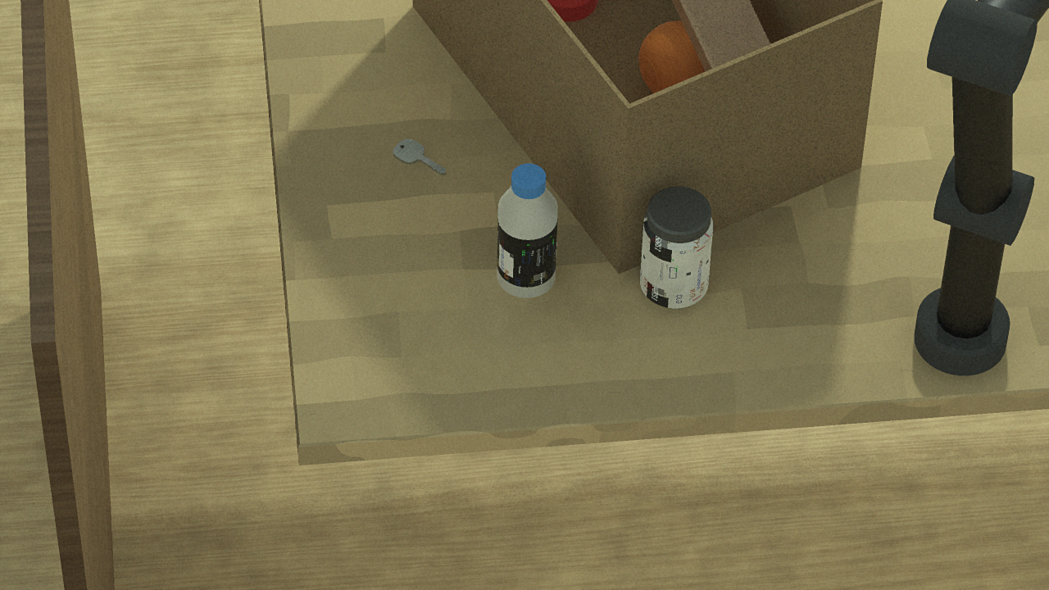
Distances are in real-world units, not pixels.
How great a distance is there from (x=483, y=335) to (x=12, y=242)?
1.203m

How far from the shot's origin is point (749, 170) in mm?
3369

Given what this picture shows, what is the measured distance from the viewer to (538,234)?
129.59 inches

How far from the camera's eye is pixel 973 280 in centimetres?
323.0

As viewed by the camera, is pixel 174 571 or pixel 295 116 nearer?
pixel 295 116

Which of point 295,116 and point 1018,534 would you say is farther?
point 1018,534

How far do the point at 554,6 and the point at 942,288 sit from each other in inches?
20.29

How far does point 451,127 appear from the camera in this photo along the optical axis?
137.20 inches

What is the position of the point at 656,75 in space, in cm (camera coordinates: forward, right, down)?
(346.0, 12.1, -20.1)

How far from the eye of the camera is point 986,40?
287.8 cm

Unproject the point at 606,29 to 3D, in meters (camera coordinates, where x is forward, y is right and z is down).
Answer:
(3.563, 0.077, -0.251)

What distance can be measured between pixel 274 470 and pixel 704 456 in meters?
0.479

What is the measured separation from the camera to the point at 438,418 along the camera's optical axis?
3.269m

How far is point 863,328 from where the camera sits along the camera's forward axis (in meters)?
3.341

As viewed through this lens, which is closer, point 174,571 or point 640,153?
point 640,153

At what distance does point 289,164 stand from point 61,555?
0.421 m

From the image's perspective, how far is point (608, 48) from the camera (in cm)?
354.7
